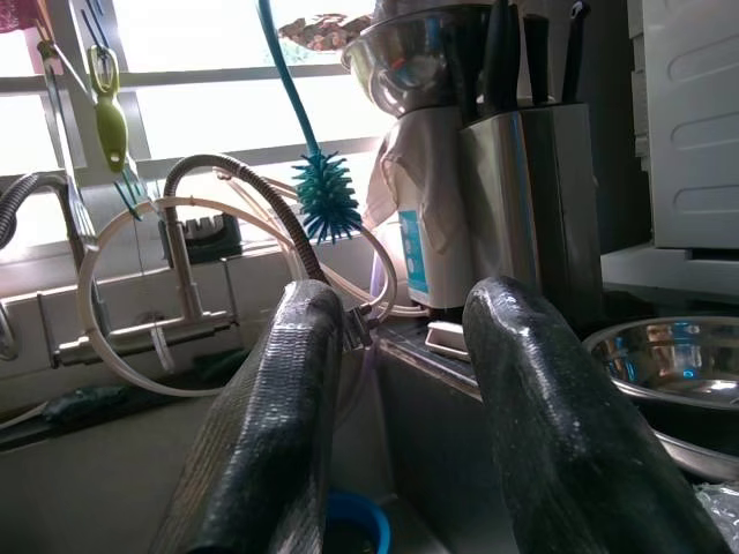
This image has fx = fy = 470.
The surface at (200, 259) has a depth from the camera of 22.1 in.
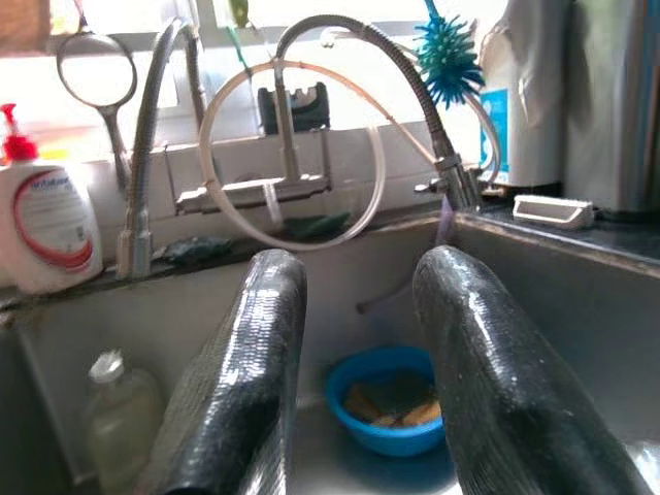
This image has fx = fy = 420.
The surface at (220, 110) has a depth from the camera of 20.1 in.
